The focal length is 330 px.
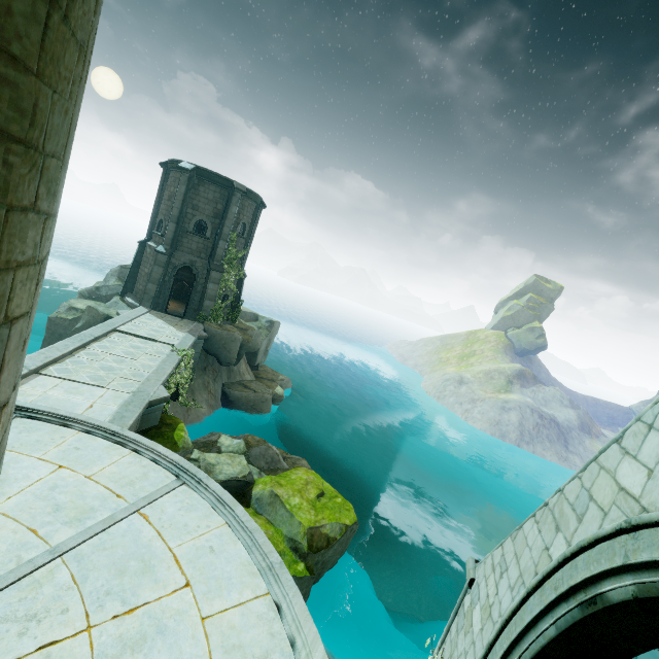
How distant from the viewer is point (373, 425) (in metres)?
43.1

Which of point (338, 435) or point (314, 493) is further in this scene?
point (338, 435)

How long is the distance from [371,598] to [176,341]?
1516 centimetres

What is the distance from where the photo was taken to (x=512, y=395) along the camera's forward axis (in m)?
43.7

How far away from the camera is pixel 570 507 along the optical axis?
3.68 meters

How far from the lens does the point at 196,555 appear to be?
6293mm

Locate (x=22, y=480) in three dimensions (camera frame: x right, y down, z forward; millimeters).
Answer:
(-6140, 3013, 6582)

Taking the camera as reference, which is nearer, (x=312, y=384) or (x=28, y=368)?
(x=28, y=368)

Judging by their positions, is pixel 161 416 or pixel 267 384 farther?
pixel 267 384

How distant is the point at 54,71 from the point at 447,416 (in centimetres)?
4578

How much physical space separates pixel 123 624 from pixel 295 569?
21.1ft

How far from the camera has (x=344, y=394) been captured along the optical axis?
50562mm

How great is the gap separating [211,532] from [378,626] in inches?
410

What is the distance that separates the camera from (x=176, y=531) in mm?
6641

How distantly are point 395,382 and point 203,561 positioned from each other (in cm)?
5726

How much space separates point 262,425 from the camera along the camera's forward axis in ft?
86.0

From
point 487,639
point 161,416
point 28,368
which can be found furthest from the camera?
point 161,416

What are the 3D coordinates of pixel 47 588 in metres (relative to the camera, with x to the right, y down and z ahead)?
(-4.25, 3.91, 4.98)

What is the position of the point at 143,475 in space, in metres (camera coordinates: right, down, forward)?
(-4.40, 3.45, 7.79)

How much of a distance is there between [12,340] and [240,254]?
75.1 ft

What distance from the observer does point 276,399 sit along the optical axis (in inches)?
1043

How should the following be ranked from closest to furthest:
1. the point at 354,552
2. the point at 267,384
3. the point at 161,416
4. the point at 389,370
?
1. the point at 161,416
2. the point at 354,552
3. the point at 267,384
4. the point at 389,370

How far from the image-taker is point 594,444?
40.8m
